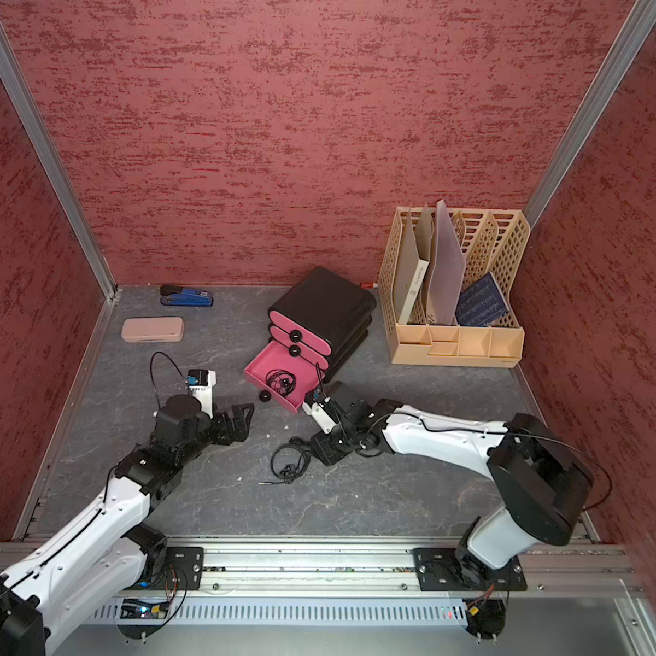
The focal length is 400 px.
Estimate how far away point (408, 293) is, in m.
0.946
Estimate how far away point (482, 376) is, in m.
1.041
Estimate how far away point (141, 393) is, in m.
0.999
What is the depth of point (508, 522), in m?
0.531
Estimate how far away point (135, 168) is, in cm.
96.7
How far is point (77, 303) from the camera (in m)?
1.099
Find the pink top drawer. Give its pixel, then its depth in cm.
(312, 340), 90.1 cm
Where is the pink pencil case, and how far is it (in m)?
(135, 329), 1.108 m
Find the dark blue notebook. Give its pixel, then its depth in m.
(482, 302), 1.034 m
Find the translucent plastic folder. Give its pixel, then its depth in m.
(447, 277), 1.033 m
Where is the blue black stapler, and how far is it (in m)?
(171, 294), 1.171 m
